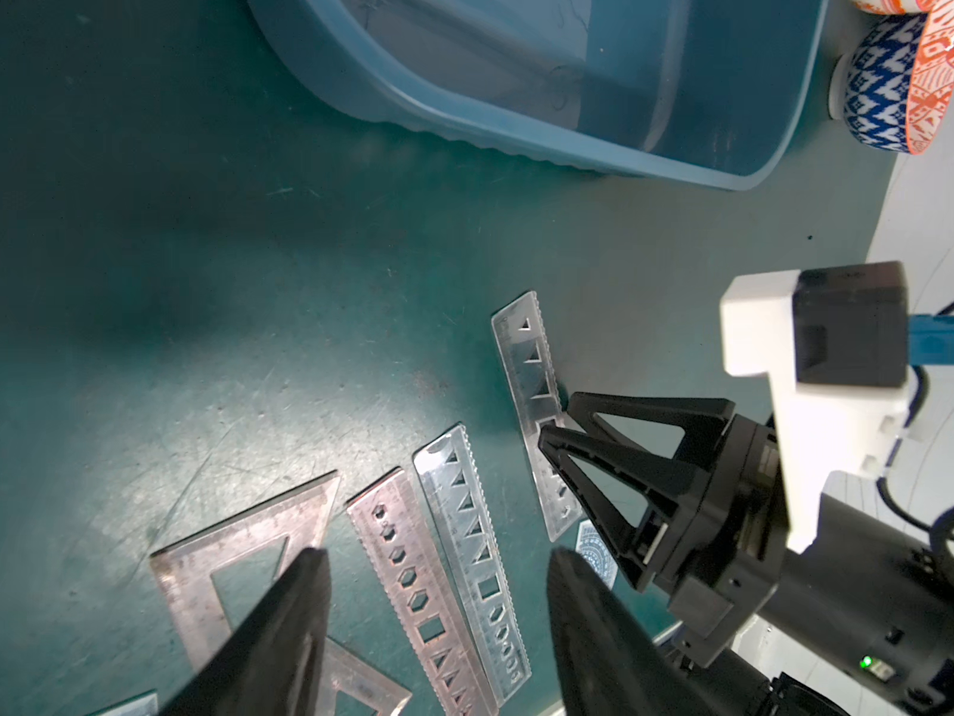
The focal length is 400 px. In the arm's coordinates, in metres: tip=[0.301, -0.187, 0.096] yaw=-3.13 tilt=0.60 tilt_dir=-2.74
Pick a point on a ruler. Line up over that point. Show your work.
Ruler: pixel (444, 460)
Spot straight below the gripper: (329, 431)
Offset right in the image ≈ 0.056 m
Offset up in the image ≈ -0.030 m
Image right, in the arm's axes = (cos(yaw), sin(yaw)) = (cos(-3.13), sin(-3.13)) = (-1.000, -0.012)
Image up, in the arm's axes = (-sin(yaw), cos(yaw)) = (0.012, -1.000)
Move = offset right × image right + offset up × image up = 0.056 × (-1.000, -0.012) + (-0.030) × (0.012, -1.000) = (-0.056, 0.029) m
New position = tip + move = (0.301, -0.187) + (-0.056, 0.029) = (0.245, -0.158) m
Distance to move = √((-0.056)² + 0.029²) = 0.063 m
Lined up to begin with (within 0.02 m)? 0.063 ≥ 0.02, so no
